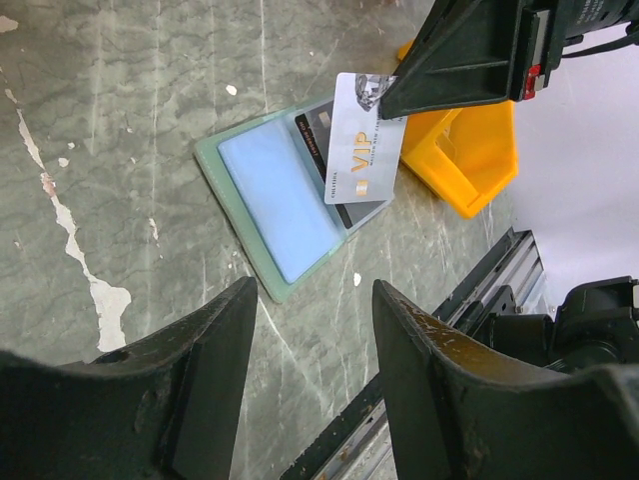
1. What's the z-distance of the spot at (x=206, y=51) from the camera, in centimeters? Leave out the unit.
24
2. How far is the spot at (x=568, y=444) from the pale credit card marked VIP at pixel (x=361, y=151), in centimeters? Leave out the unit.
24
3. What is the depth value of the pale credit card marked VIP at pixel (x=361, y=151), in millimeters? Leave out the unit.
262
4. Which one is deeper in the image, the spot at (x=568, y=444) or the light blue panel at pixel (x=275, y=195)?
light blue panel at pixel (x=275, y=195)
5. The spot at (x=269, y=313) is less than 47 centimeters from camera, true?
yes
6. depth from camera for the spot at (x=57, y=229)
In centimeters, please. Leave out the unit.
16
